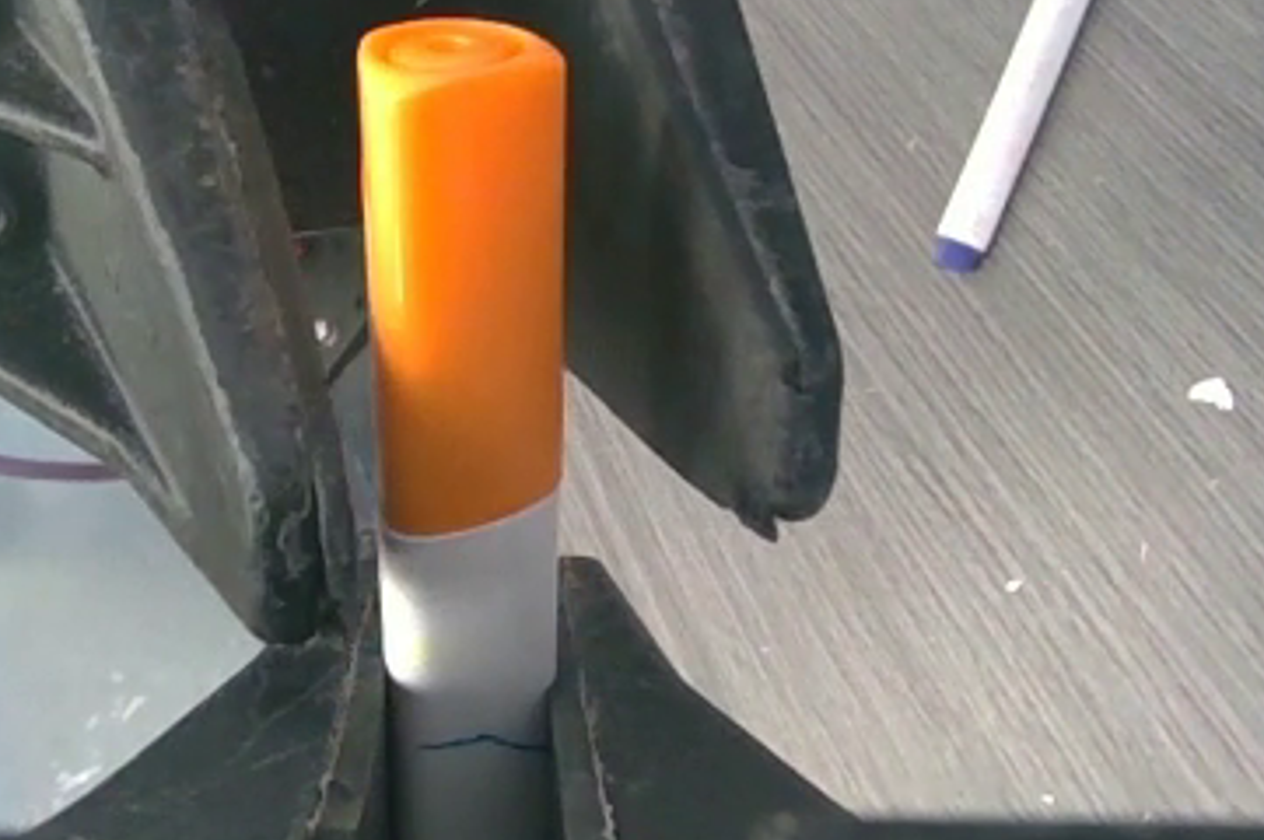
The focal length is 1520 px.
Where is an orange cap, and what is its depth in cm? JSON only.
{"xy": [456, 78], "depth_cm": 8.7}
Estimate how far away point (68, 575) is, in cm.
78.7
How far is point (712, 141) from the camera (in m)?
0.101
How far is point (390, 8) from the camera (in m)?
0.156
